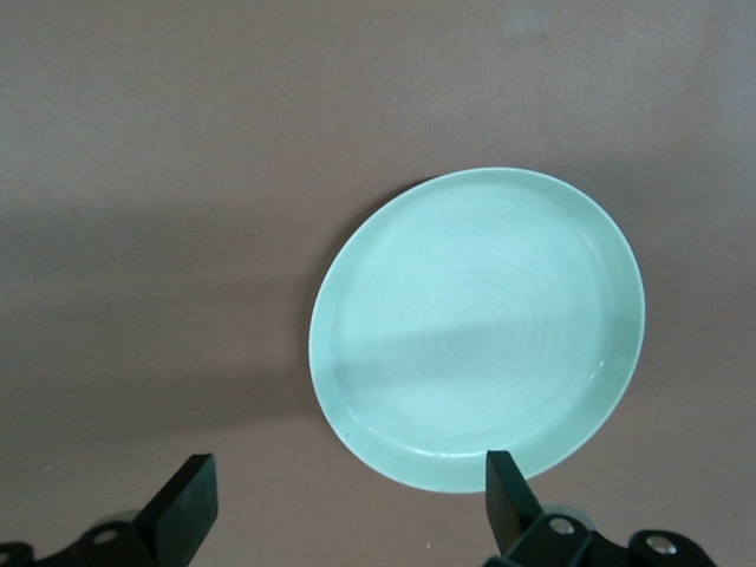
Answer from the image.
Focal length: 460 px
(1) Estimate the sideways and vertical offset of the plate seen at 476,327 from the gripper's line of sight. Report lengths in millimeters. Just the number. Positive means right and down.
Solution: [64, -32]
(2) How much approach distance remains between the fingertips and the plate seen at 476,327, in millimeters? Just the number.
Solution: 97
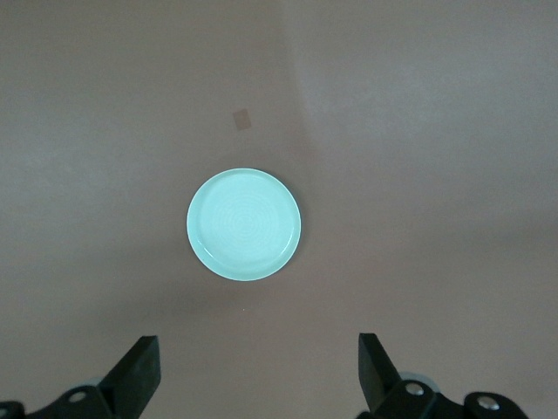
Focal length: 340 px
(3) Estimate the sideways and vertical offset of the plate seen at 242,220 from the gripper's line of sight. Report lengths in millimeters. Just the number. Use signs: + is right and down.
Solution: [-55, -16]
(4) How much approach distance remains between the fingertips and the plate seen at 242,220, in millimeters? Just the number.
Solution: 398
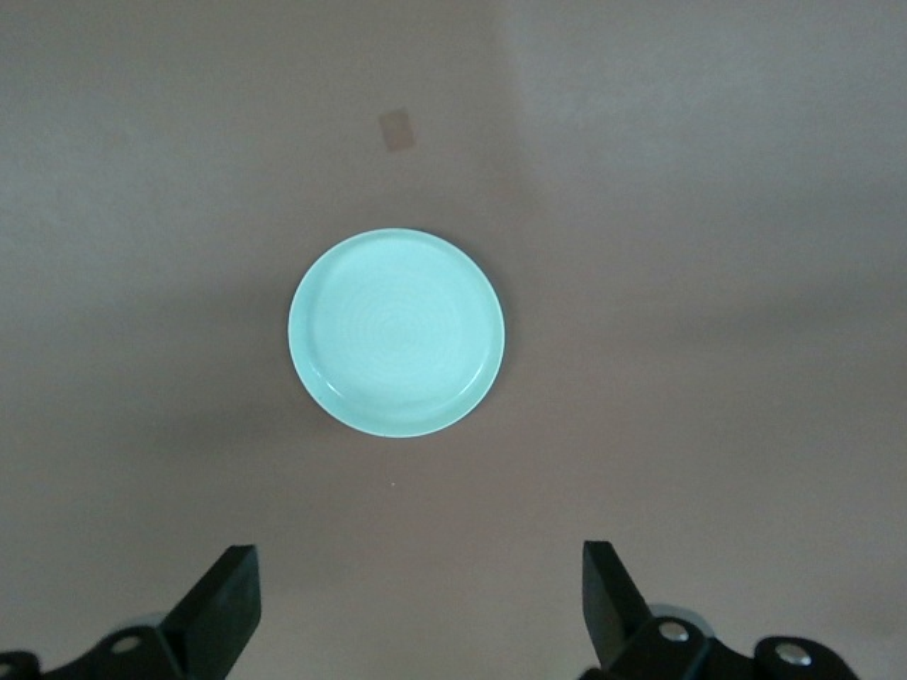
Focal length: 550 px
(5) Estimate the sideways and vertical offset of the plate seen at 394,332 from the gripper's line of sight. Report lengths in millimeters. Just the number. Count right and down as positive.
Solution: [-46, -46]
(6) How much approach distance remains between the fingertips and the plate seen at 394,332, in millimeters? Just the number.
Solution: 324
